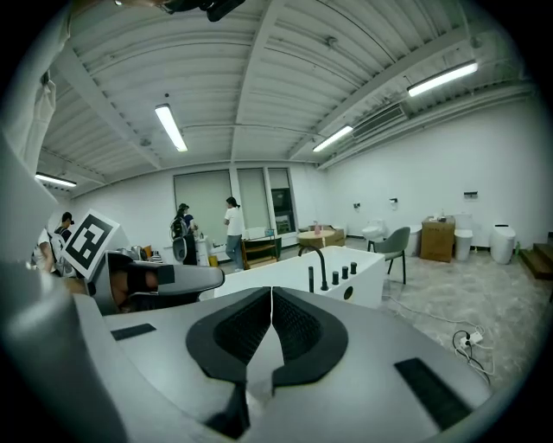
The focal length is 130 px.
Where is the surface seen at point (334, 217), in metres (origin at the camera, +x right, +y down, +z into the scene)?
(2.079, -0.178, 4.301)

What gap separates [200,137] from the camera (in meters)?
2.13

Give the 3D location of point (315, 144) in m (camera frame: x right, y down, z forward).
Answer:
(1.087, -2.091, 3.089)

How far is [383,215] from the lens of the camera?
2.75m

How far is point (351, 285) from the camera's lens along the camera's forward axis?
79.0 cm

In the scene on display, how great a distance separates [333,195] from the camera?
13.778 ft

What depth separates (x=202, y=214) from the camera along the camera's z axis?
3135 mm

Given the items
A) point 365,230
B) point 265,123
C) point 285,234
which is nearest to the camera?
point 265,123

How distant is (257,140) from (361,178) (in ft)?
9.61

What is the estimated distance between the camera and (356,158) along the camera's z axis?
3152 millimetres

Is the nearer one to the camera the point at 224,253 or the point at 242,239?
the point at 242,239

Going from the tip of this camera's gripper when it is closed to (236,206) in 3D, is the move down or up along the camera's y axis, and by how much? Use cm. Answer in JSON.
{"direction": "up", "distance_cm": 37.4}

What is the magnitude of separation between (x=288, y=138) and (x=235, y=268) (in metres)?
3.27

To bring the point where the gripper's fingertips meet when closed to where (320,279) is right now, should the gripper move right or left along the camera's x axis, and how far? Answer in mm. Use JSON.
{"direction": "right", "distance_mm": 567}

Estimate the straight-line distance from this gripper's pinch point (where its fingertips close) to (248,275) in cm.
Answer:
121.4

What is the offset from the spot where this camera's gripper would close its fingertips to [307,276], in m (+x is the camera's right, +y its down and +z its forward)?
(0.377, 0.562, 1.309)

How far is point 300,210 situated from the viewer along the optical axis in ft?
13.03

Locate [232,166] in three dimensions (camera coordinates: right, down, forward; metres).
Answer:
(-1.144, -1.532, 3.317)

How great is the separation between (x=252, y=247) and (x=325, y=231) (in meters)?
1.49

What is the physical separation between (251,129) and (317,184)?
110.14 inches

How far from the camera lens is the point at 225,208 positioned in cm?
335.4

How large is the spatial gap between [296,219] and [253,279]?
9.747 feet

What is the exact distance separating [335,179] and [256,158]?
103.78 inches

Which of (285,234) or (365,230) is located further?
(285,234)

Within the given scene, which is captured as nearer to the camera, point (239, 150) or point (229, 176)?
point (239, 150)

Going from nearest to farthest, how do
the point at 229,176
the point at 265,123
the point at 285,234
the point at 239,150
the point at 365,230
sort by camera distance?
the point at 265,123 < the point at 365,230 < the point at 239,150 < the point at 229,176 < the point at 285,234

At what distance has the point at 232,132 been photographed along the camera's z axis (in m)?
2.27
